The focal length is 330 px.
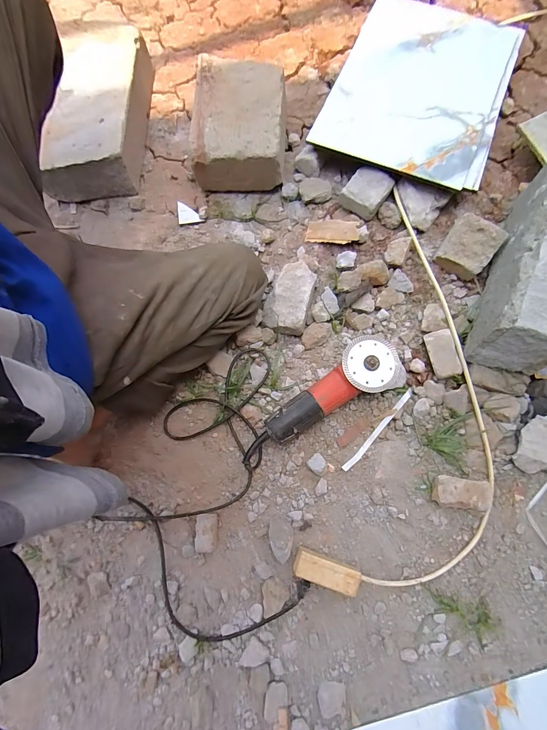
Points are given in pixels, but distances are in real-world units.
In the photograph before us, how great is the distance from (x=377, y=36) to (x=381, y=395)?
2.945 feet

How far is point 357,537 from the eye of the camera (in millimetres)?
587

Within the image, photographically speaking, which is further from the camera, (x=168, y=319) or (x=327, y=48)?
(x=327, y=48)

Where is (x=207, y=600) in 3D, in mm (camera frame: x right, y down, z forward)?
(-118, 427, 565)

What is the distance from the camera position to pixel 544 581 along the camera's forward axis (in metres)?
0.55

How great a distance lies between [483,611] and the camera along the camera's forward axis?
532mm

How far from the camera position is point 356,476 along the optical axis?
61.6 cm

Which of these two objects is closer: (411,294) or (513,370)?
(513,370)

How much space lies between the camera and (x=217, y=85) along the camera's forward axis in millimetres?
788

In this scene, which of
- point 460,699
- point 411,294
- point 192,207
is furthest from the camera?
point 192,207

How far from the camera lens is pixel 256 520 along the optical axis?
1.963ft

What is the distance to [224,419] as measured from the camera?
0.64 metres

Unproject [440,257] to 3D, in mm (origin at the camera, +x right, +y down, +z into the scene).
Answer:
(365, -230, 713)

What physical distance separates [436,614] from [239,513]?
1.290 ft

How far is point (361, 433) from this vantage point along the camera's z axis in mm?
635

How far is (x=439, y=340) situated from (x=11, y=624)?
2.326 feet

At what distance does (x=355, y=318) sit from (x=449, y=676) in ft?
2.20

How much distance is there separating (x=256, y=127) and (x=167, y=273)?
1.440 feet

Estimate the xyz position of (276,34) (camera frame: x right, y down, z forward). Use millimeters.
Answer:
(12, -880, 943)

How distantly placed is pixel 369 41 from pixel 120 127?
2.084ft

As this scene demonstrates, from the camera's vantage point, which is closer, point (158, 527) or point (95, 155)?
point (158, 527)

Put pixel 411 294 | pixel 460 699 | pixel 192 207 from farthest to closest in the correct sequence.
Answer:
pixel 192 207
pixel 411 294
pixel 460 699

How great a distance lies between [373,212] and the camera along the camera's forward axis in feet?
2.47
